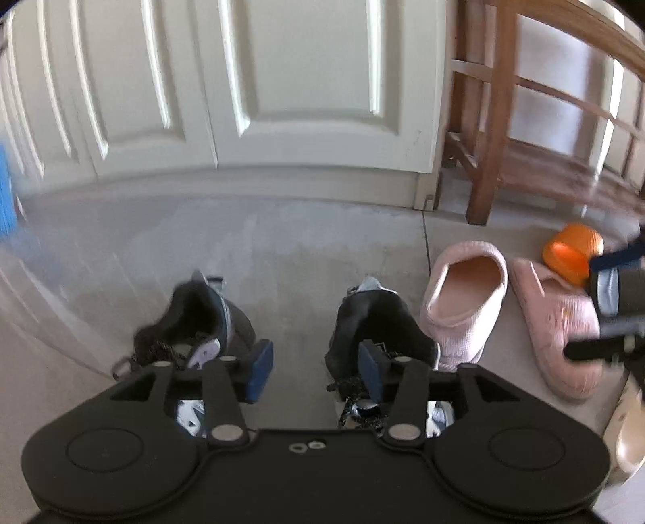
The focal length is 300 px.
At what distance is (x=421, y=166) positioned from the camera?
0.456 m

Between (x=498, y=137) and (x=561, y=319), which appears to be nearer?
(x=561, y=319)

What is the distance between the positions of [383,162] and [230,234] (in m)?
0.290

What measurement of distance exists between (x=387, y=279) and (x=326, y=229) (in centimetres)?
14.6

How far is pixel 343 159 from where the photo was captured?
479mm

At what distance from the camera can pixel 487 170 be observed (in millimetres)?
420

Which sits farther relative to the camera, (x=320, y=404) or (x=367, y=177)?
(x=367, y=177)

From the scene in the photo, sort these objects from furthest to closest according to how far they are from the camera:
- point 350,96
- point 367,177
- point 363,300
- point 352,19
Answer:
1. point 367,177
2. point 350,96
3. point 352,19
4. point 363,300

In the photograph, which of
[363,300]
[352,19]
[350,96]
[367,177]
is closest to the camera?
[363,300]

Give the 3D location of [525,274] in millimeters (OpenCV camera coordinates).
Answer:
(280, -1, 340)

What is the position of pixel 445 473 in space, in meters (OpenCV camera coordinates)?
(0.024, 0.039, 0.045)

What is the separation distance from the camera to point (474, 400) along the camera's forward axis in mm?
68

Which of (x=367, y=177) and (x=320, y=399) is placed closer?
(x=320, y=399)

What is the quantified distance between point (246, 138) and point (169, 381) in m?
0.496

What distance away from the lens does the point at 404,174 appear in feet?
1.614

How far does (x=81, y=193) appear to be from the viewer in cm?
66.9

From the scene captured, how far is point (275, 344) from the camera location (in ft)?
1.125

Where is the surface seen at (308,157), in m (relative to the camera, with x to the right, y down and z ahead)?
(-0.022, -0.203, 0.489)

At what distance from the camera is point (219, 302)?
27.2 centimetres

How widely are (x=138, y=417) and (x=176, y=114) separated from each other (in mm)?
576

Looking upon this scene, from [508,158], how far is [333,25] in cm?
44.4

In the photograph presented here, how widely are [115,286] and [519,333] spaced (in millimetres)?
622

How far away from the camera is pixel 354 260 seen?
0.440 meters
